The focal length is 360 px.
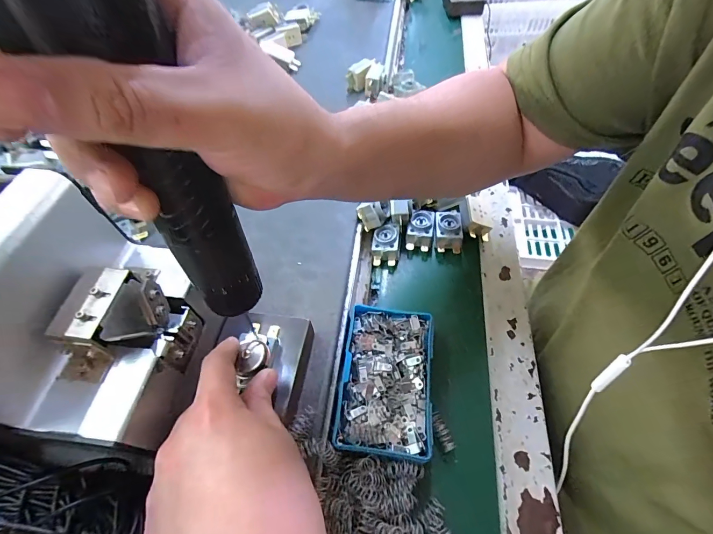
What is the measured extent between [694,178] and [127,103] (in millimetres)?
271

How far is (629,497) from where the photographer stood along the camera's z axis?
0.776 ft

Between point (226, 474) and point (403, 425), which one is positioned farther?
point (403, 425)

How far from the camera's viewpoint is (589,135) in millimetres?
260

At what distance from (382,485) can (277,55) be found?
52.1 centimetres

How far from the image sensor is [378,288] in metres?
0.367

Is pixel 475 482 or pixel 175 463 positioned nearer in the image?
pixel 175 463

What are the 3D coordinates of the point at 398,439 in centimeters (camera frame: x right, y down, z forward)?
(3.0, 12.6, 26.0)

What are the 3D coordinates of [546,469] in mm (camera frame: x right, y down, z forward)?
(138, 147, 260)

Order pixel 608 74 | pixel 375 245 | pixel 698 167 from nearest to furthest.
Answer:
pixel 698 167, pixel 608 74, pixel 375 245

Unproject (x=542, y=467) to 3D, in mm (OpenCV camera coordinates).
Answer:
(136, 147, 261)

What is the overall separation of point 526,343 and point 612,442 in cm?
8.9

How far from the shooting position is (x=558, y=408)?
29.4 centimetres

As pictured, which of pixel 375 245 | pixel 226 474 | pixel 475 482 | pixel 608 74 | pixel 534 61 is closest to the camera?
pixel 226 474

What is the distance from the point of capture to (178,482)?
0.157m

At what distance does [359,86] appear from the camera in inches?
19.05

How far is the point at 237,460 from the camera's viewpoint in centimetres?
15.7

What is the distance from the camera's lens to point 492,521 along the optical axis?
0.893 feet

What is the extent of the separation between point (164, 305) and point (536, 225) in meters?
0.641

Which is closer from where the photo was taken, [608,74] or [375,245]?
[608,74]

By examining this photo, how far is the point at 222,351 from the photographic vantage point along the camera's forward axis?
8.72 inches

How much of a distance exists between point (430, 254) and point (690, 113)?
0.216 metres

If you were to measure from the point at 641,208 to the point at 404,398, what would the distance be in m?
0.207
